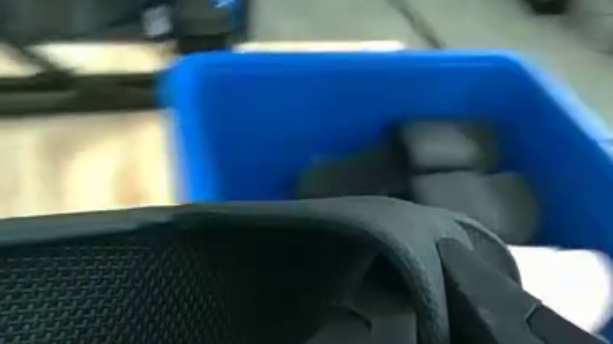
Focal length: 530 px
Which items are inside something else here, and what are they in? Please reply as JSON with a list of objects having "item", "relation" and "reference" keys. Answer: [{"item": "dark grey objects", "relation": "in", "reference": "blue bin"}, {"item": "white object", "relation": "in", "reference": "blue bin"}]
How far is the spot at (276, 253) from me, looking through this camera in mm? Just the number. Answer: 122
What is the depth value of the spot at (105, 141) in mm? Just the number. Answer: 760
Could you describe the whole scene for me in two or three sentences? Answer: A dark object with a mesh-like texture fills the foreground, and behind it is an open blue bin with dark grey things and a white item inside. To the left of the bin is a pale, wood-coloured surface, with a dark bar-like shape beyond it. The background is greyish and quite blurred.
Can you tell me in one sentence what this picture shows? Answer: A blurry close-up shows a dark, textured object in front of an open blue bin that holds some dark grey items and something white.
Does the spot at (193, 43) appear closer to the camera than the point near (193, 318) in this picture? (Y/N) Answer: N
